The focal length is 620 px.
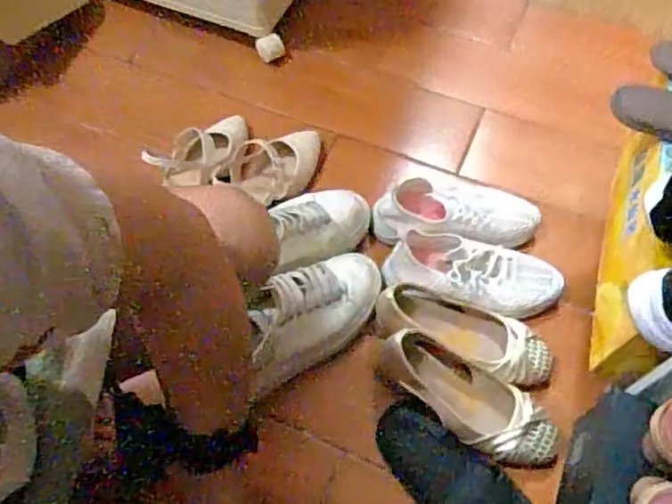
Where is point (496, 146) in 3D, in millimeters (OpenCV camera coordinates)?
(264, -173, 1013)

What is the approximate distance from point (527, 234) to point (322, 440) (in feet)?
1.329

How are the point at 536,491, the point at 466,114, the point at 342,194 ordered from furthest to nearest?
the point at 466,114
the point at 342,194
the point at 536,491

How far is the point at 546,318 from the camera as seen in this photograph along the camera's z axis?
84.6cm

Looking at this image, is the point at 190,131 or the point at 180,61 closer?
the point at 190,131

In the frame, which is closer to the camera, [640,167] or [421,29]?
[640,167]

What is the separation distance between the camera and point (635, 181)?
2.414 ft

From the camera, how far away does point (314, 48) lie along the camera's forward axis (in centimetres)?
108.6

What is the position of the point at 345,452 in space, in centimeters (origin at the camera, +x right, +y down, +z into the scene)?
(1.1, 24.7, 75.8)

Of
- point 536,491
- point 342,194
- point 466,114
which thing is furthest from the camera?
point 466,114

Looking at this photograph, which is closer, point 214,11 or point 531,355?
point 531,355

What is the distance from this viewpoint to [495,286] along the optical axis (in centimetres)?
82.5

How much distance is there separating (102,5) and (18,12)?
208mm

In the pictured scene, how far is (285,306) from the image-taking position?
0.728 meters

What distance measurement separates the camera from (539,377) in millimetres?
783

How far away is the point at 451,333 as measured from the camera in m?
0.820

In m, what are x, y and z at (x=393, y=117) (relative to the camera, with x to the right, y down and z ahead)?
(0.099, -0.234, 1.067)

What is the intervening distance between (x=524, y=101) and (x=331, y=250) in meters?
0.472

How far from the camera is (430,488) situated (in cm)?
72.1

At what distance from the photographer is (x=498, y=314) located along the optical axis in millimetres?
794

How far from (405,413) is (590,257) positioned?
35.8 centimetres

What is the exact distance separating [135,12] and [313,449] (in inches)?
33.13

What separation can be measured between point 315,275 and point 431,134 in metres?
0.407
